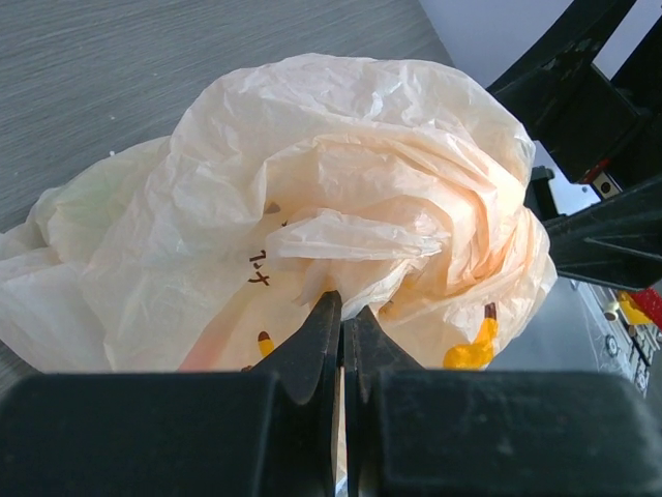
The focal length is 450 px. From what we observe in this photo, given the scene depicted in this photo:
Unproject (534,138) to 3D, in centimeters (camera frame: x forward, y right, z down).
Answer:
(24.9, 11.6, -6.3)

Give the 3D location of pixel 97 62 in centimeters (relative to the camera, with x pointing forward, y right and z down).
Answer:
(34.0, -17.5, -13.9)

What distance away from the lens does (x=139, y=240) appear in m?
0.158

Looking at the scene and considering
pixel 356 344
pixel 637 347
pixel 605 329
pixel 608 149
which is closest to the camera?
pixel 356 344

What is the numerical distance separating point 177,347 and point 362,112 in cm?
11.3

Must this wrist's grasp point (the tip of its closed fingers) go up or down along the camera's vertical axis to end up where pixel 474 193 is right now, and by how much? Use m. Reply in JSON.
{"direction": "up", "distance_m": 0.036}

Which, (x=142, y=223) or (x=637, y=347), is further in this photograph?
(x=637, y=347)

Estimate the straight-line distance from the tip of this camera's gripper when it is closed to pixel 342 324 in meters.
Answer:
0.034

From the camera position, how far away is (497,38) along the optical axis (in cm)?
64.0

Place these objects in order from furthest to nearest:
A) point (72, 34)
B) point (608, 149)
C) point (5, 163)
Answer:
point (72, 34) > point (5, 163) > point (608, 149)

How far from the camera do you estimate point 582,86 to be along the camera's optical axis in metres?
0.225

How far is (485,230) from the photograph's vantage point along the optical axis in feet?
0.469

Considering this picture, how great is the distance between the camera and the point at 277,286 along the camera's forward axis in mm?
157

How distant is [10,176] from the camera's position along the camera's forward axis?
11.41 inches

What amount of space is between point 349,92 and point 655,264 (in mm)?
163

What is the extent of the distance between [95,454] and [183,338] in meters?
0.150

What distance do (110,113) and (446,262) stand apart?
0.985 ft

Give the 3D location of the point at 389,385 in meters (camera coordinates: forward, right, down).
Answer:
(0.035, 0.005, 0.011)

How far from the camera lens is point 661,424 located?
9.455 ft

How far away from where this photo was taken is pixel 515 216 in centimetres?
15.0

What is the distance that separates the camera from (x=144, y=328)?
17.4 centimetres

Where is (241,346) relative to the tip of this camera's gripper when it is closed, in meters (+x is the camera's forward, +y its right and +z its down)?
(0.018, -0.036, 0.018)

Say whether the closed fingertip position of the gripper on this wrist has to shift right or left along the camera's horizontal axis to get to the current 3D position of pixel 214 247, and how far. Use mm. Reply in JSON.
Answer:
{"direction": "left", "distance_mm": 43}

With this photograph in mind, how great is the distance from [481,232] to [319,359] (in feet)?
0.262

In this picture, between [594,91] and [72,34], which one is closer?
[594,91]

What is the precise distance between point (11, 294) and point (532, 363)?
58.8 cm

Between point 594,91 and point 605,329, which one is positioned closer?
point 594,91
